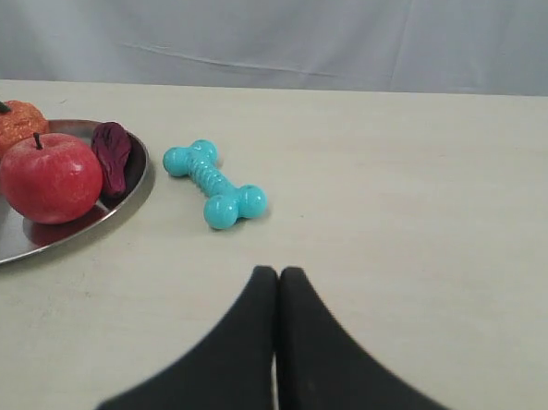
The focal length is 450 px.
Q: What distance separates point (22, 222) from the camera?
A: Approx. 41.6 centimeters
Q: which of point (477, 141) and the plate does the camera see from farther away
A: Point (477, 141)
